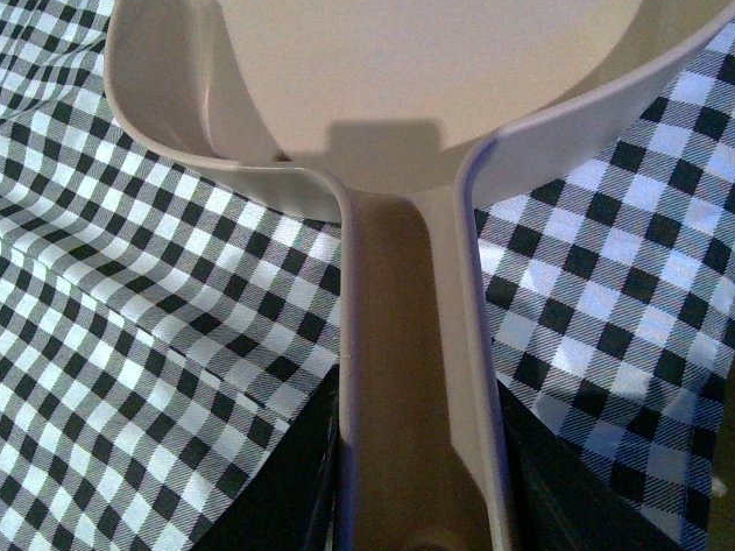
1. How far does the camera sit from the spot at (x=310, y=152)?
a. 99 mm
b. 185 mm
b. 185 mm
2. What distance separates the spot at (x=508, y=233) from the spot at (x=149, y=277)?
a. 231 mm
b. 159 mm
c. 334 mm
b. 159 mm
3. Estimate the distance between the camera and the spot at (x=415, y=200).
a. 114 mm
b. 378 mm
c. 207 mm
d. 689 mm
a. 114 mm
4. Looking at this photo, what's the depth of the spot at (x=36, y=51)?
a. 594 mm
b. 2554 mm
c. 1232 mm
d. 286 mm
d. 286 mm
